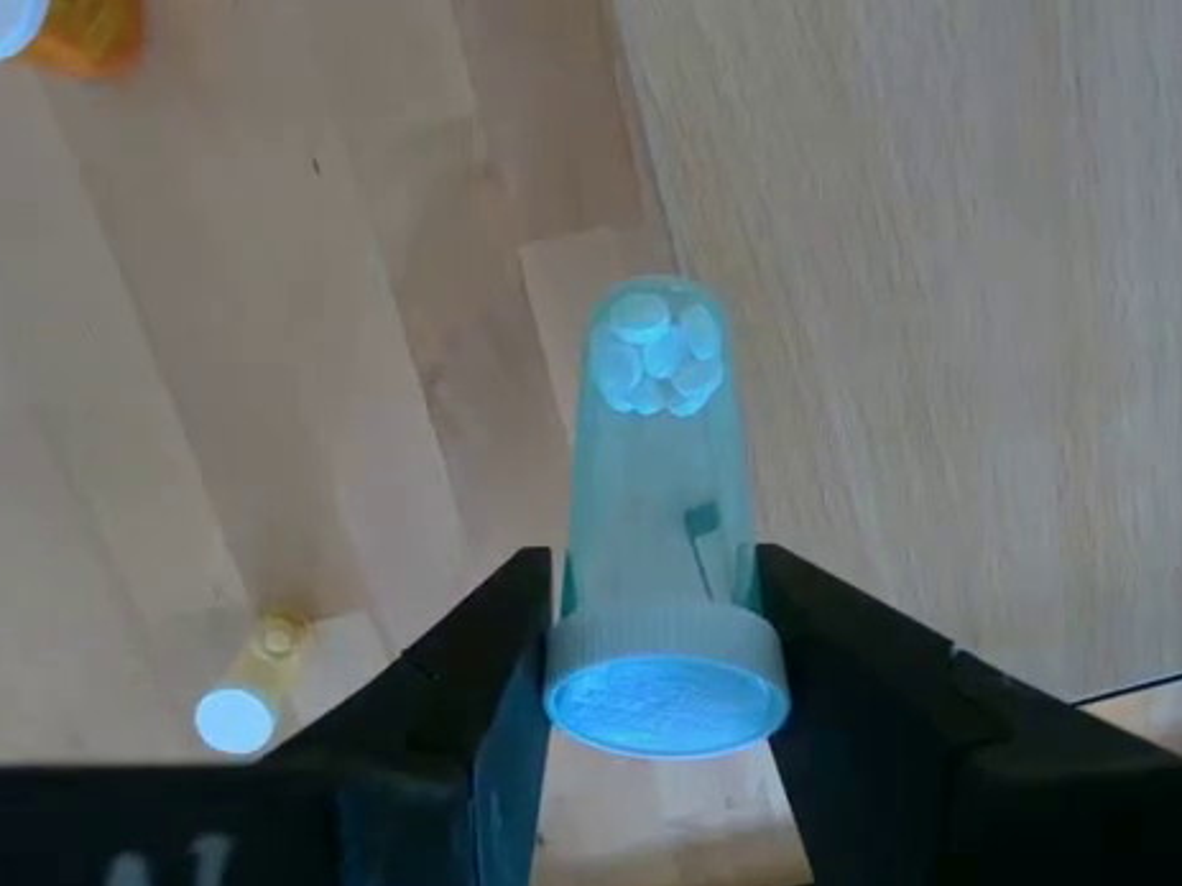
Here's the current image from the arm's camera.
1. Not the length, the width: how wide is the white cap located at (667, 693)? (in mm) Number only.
24
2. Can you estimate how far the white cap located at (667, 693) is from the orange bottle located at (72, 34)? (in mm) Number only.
278
